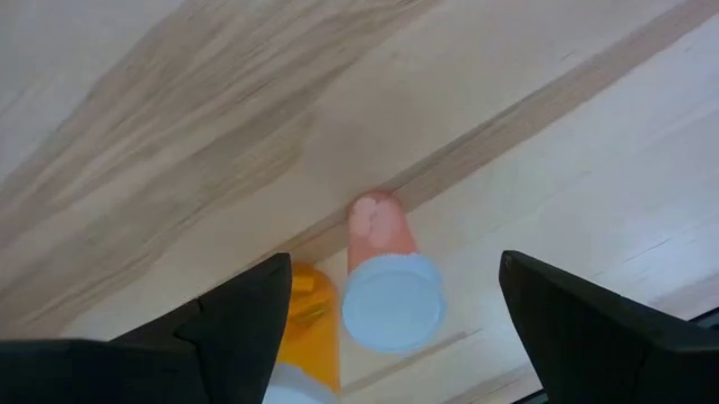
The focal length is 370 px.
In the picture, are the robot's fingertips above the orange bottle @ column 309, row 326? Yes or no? yes
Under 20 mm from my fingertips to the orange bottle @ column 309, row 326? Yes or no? no
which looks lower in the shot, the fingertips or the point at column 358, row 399 the point at column 358, row 399
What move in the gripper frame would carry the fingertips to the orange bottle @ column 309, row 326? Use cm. 3.0 left; 3.2 down; 1.3 forward
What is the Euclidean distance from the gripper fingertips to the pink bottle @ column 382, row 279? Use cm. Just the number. 1.9
